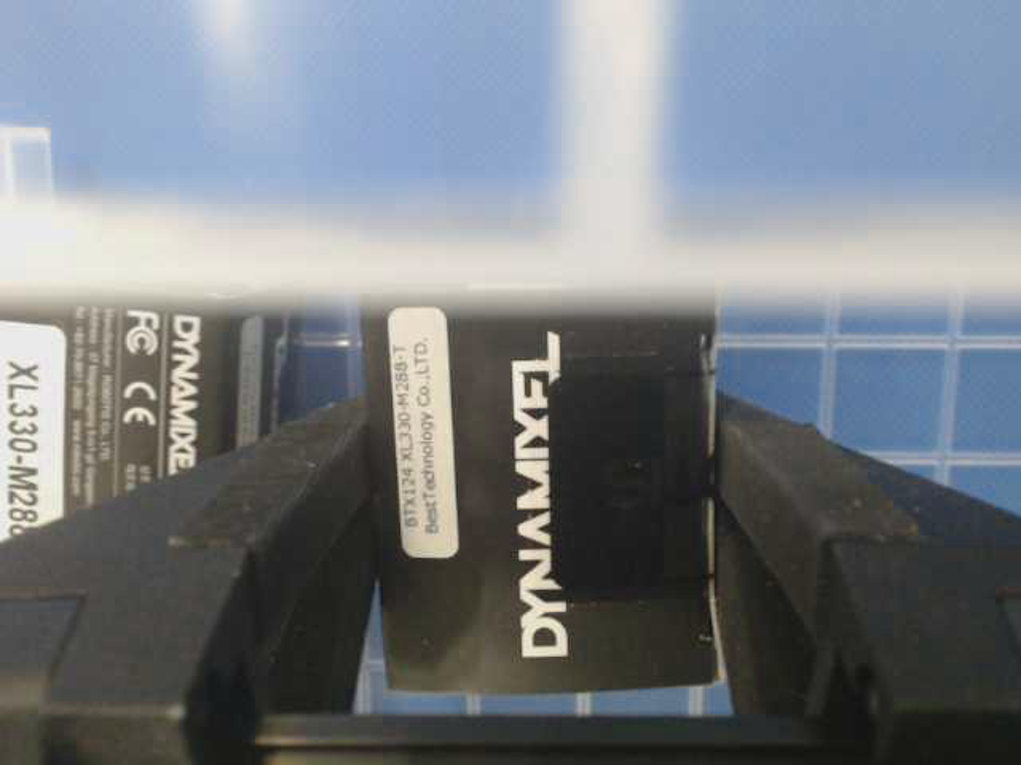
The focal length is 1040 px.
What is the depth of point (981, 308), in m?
0.189
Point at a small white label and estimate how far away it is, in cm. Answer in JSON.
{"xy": [423, 432], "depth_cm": 13.5}
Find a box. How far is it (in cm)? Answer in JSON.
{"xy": [543, 496], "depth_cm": 13.5}
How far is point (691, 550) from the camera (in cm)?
13.6
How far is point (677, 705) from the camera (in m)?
0.219
